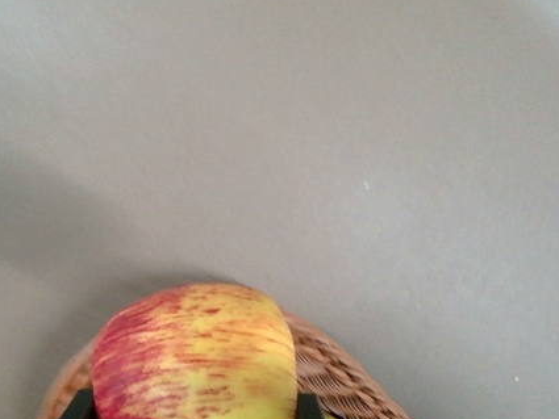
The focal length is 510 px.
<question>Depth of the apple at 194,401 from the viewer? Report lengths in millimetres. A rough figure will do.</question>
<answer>118 millimeters</answer>
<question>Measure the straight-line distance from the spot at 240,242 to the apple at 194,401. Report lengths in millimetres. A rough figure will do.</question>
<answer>264 millimeters</answer>
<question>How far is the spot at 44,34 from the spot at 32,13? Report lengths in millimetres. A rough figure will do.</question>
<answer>16 millimeters</answer>
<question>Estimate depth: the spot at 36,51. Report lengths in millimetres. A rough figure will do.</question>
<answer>348 millimeters</answer>
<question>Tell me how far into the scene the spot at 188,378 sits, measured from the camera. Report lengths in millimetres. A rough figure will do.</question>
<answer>120 millimeters</answer>
